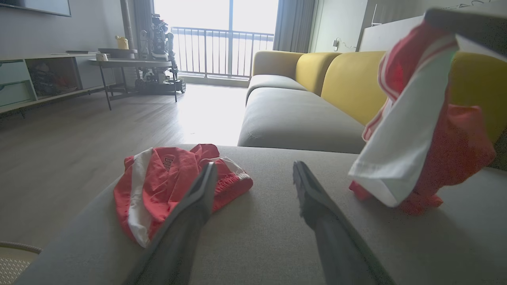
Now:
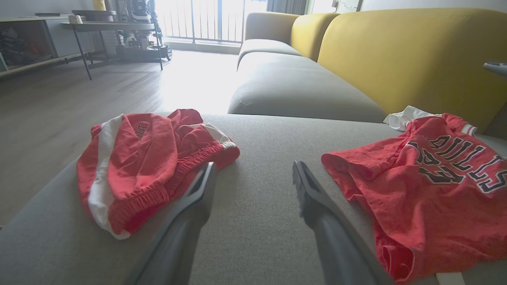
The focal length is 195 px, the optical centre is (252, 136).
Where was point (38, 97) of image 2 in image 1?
[61, 126]
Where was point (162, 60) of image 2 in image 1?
[177, 93]
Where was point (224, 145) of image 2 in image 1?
[240, 176]
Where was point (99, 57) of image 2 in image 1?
[119, 90]
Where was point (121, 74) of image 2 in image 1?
[138, 106]
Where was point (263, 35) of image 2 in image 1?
[270, 71]
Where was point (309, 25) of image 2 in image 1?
[312, 63]
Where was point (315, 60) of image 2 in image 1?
[318, 94]
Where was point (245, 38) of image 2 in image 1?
[253, 73]
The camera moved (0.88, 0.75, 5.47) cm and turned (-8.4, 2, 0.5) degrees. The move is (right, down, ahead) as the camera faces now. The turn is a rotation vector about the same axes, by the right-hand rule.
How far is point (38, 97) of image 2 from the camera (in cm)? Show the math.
Same point in image 1: (61, 126)
Lens distortion: too large to triangulate
Depth by eye ≈ 136.9 cm
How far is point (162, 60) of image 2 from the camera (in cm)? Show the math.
Same point in image 1: (177, 93)
Lens distortion: small
With the camera's turn undone = (177, 93) rotated by (8.4, -2, -0.5) degrees = (165, 62)
Parallax in x = 165 - 162 = 3 px, too small to triangulate
Depth by eye ≈ 256.3 cm
